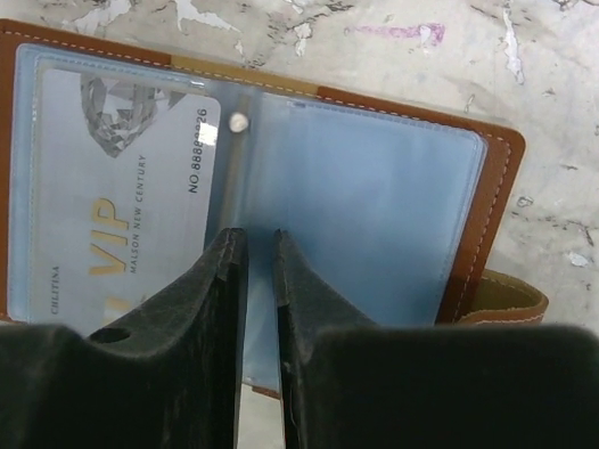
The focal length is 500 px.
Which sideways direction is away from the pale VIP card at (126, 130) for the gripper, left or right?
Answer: Right.
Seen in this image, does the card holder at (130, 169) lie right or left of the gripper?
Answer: Left.
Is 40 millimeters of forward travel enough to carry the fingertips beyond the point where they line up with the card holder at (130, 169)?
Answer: Yes.
